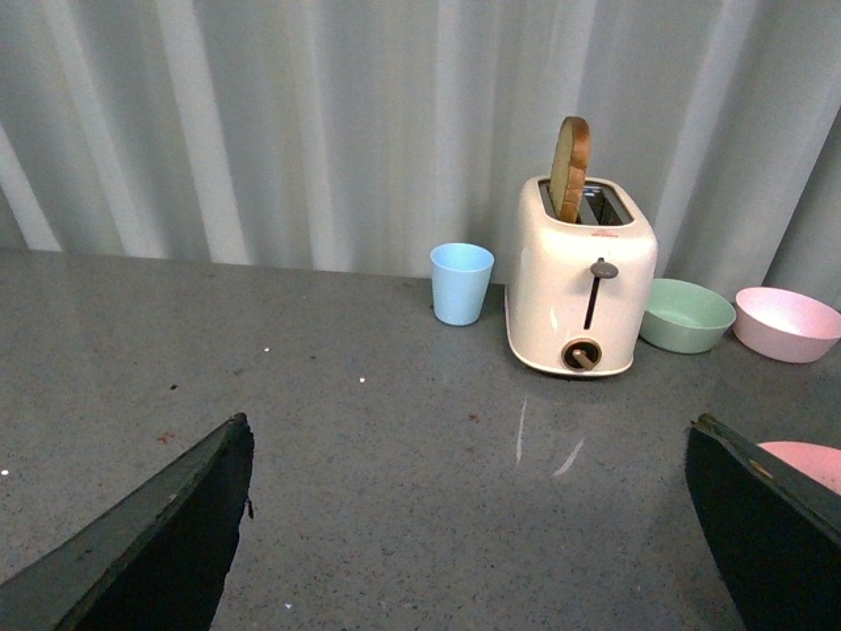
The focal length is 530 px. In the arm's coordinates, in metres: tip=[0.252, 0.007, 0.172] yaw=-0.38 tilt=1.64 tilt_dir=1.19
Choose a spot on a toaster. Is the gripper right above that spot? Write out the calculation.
Toaster: at (576, 292)
Going straight down, the gripper lands: below the picture
Gap right in the picture ≈ 0.148 m
Gap up in the picture ≈ 0.383 m
Picture right, in the arm's axes = (cos(yaw), sin(yaw)) = (cos(-0.38), sin(-0.38)) = (0.929, -0.371)
Picture up, in the arm's axes = (-sin(yaw), cos(yaw)) = (0.371, 0.929)
Move = gap right × picture right + gap up × picture up = 0.148 × (0.929, -0.371) + 0.383 × (0.371, 0.929) = (0.280, 0.301) m
Target = tip + move = (0.252, 0.007) + (0.280, 0.301) = (0.532, 0.308) m
Length of the move = √(0.280² + 0.301²) = 0.411 m
Lined up (within 0.02 m)? 0.411 ≥ 0.02, so no
